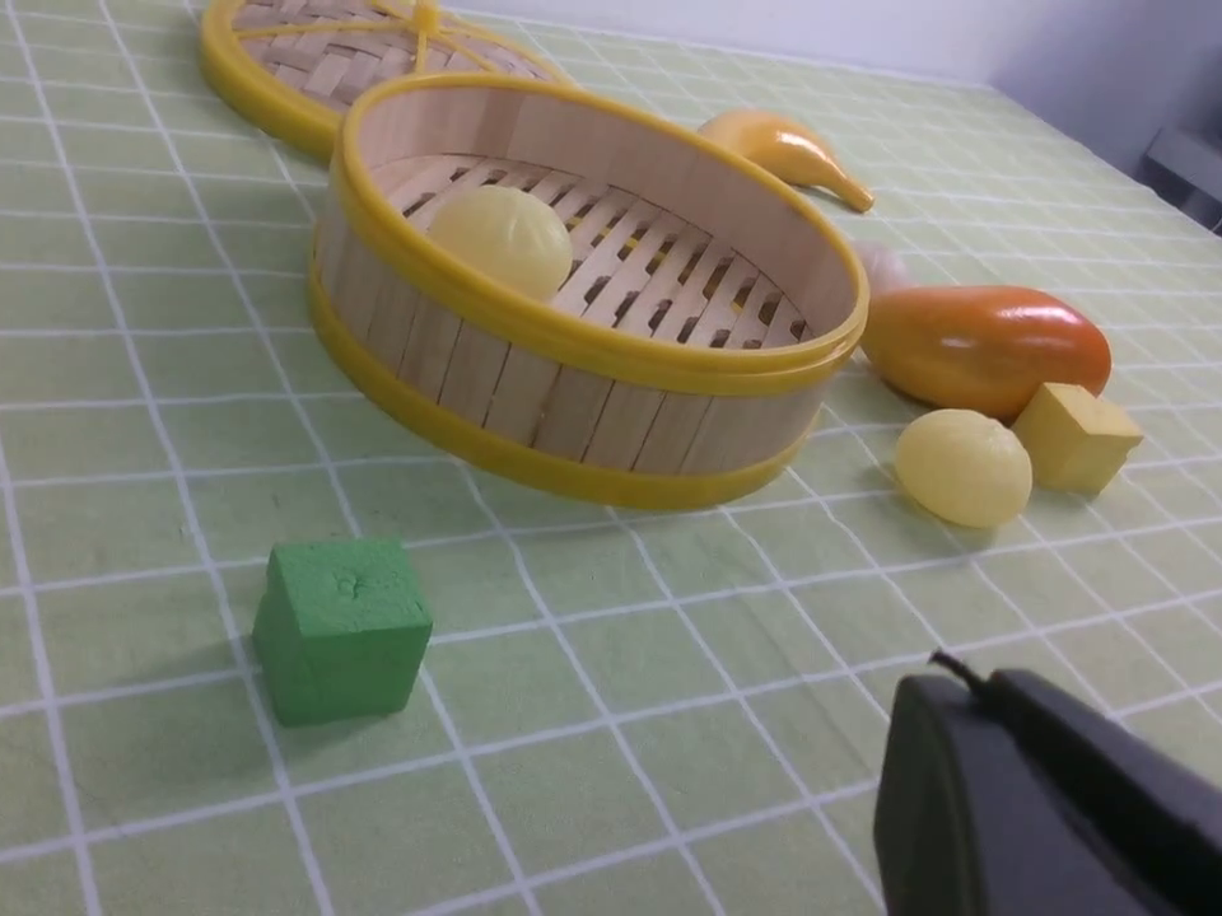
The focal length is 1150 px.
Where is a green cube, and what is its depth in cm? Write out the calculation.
Position in the image: (341, 621)
Endpoints: (336, 542), (348, 717)
Size in the image = √((348 - 336)² + (717 - 542)²) = 175 px
Real size ≈ 4.5 cm
Distance from the camera = focal length × real size / size in the image = 1150 × 4.5 / 175 = 29.6 cm
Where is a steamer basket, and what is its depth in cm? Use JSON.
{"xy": [630, 392], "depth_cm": 37.4}
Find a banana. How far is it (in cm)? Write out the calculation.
Position in the image: (760, 135)
Endpoints: (723, 113), (873, 199)
Size in the image = √((873 - 723)² + (199 - 113)²) = 173 px
Real size ≈ 10.6 cm
Distance from the camera = focal length × real size / size in the image = 1150 × 10.6 / 173 = 70.5 cm
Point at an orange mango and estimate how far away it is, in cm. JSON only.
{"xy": [964, 345], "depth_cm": 50.2}
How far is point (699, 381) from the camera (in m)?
0.38
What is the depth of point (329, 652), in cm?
27.8
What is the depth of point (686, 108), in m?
0.76
